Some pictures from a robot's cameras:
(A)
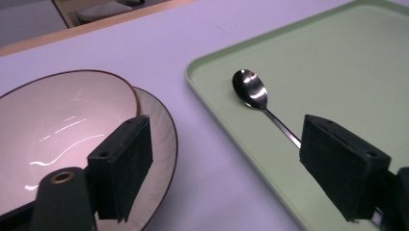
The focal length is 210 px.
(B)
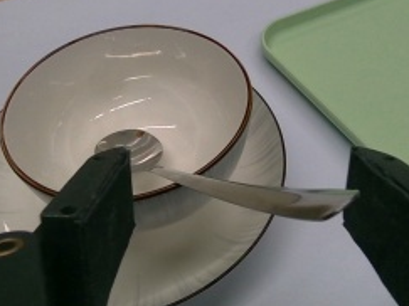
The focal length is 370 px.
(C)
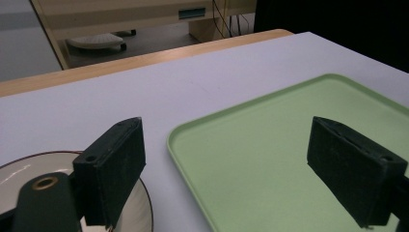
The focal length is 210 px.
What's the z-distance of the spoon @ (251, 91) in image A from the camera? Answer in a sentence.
Seen from the camera, the spoon @ (251, 91) in image A lies at a depth of 225 millimeters.
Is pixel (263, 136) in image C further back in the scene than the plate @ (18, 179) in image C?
Yep.
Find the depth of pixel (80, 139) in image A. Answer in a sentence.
From the lens, pixel (80, 139) in image A is about 184 millimeters away.
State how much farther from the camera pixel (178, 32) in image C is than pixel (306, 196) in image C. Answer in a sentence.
Depth-wise, pixel (178, 32) in image C exceeds pixel (306, 196) in image C by 1811 millimeters.
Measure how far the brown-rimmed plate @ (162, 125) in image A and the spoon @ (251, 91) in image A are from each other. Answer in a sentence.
The distance from the brown-rimmed plate @ (162, 125) in image A to the spoon @ (251, 91) in image A is 102 millimeters.
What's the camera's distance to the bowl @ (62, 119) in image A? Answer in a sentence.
The image puts the bowl @ (62, 119) in image A at a depth of 176 millimeters.
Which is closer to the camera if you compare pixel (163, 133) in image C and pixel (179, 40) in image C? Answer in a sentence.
Between pixel (163, 133) in image C and pixel (179, 40) in image C, the one more in the foreground is pixel (163, 133) in image C.
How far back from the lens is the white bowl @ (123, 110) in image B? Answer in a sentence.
Seen from the camera, the white bowl @ (123, 110) in image B lies at a depth of 217 millimeters.
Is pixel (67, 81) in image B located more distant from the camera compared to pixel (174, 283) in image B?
Yep.
